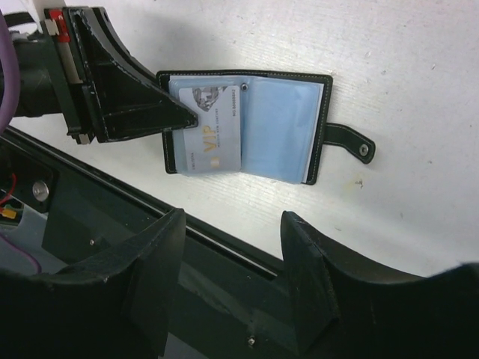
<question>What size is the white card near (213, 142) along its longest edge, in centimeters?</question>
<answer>8.6 cm</answer>
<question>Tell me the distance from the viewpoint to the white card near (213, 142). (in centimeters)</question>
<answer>28.6 cm</answer>
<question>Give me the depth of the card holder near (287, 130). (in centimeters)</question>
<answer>27.7 cm</answer>
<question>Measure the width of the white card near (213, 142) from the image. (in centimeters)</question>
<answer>5.4 cm</answer>
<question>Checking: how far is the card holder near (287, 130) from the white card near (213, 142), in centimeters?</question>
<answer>7.1 cm</answer>
